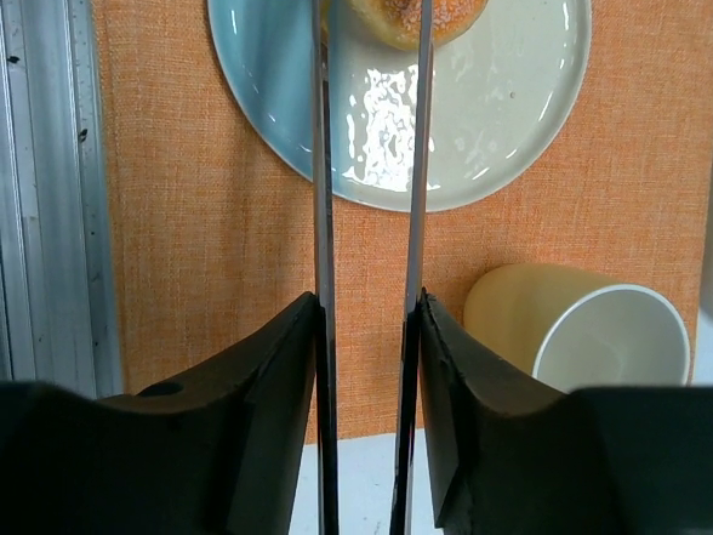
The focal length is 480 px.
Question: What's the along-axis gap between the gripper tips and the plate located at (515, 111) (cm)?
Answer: 15.6cm

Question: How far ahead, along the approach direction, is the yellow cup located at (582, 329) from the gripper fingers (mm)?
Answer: 38mm

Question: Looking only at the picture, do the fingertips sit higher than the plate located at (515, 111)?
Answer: No

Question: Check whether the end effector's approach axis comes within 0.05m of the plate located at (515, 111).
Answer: No

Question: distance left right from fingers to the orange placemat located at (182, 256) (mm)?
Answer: 102mm to the left

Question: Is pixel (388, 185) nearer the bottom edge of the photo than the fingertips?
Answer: No

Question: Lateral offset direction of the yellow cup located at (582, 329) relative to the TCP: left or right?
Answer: Right

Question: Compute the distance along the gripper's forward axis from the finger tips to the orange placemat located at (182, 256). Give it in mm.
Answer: 72mm

